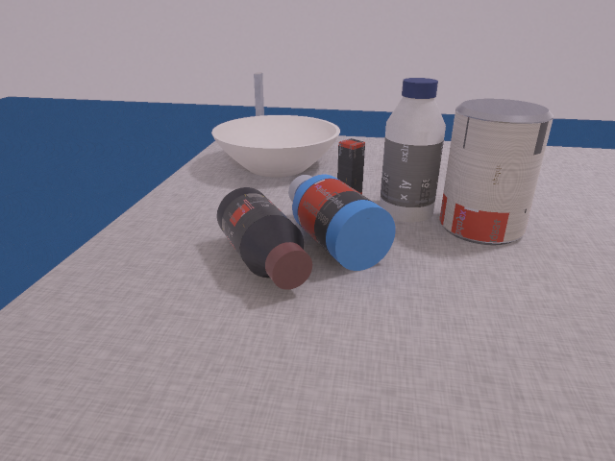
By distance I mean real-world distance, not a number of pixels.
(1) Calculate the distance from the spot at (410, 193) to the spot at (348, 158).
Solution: 7 centimeters
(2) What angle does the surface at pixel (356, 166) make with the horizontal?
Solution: 90 degrees
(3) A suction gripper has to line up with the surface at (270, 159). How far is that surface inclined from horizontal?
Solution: 52 degrees
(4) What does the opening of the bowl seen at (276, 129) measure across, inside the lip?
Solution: 14 centimeters
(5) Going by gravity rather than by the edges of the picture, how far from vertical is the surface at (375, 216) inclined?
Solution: 0 degrees
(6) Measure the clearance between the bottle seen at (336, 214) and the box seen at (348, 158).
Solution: 3 centimeters
